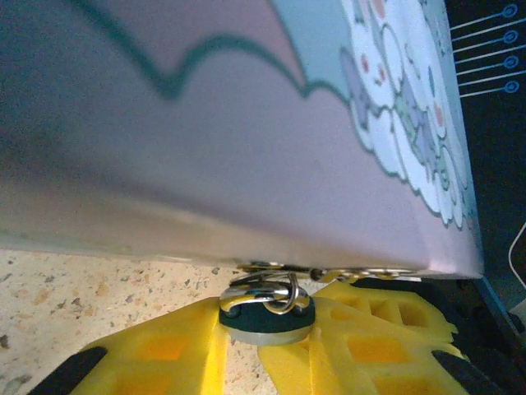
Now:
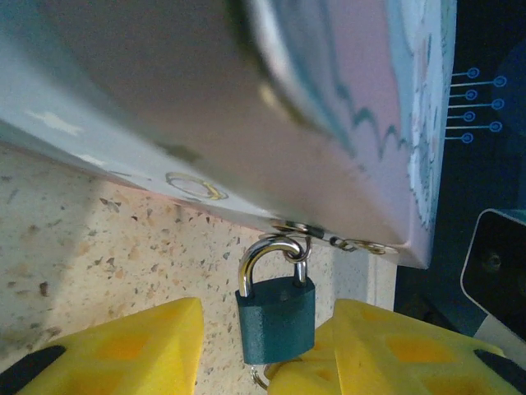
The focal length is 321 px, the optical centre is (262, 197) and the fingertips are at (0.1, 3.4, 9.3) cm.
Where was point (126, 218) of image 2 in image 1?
[86, 257]
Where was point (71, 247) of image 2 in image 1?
[28, 296]
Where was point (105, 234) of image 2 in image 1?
[65, 277]
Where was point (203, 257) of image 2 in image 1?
[187, 278]
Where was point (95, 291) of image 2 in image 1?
[64, 333]
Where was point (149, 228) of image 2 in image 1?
[115, 262]
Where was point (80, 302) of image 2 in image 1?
[49, 346]
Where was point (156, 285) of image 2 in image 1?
[135, 315]
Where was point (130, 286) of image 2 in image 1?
[104, 321]
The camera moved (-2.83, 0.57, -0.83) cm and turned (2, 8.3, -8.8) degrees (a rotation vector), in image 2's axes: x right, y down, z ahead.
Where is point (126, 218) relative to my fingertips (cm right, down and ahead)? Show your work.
In image 1: (86, 257)
Lens distortion: small
Without the rotation = (86, 257) rotated by (-2, -8.3, 8.8) degrees = (9, 241)
Parallax in x = 9 - 126 = -117 px
Pixels from centre = 9 - 262 = -253 px
Depth = (focal length × move right - pixels from centre × move ahead) / parallax = (321 × (-2.83) - (-253) × (-0.83)) / (-117) = (-908.43 - 209.99) / (-117) = -1118.42 / (-117) = 9.6 cm
Right of the camera = (x - centre x) × depth / focal length = (126 - 262) × 9.6 / 321 = -4.1 cm
Down from the camera = (y - centre y) × depth / focal length = (218 - 197) × 9.6 / 321 = 0.6 cm
Offset = (right, down, depth) - fingertips = (-4.1, 0.6, 9.6) - (0.1, 3.4, 9.3) = (-4.2, -2.8, 0.3) cm
Is that point where the fingertips would close? no
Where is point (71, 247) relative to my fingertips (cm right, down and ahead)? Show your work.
In image 1: (28, 296)
Lens distortion: small
Without the rotation = (28, 296) rotated by (-2, -8.3, 8.8) degrees = (-71, 276)
Parallax in x = -71 - 71 = -142 px
Pixels from centre = -71 - 262 = -333 px
Depth = (focal length × move right - pixels from centre × move ahead) / parallax = (321 × (-2.83) - (-333) × (-0.83)) / (-142) = (-908.43 - 276.39) / (-142) = -1184.82 / (-142) = 8.3 cm
Right of the camera = (x - centre x) × depth / focal length = (71 - 262) × 8.3 / 321 = -4.9 cm
Down from the camera = (y - centre y) × depth / focal length = (247 - 197) × 8.3 / 321 = 1.3 cm
Offset = (right, down, depth) - fingertips = (-4.9, 1.3, 8.3) - (0.1, 3.4, 9.3) = (-5.0, -2.1, -1.0) cm
Is that point where the fingertips would close? no
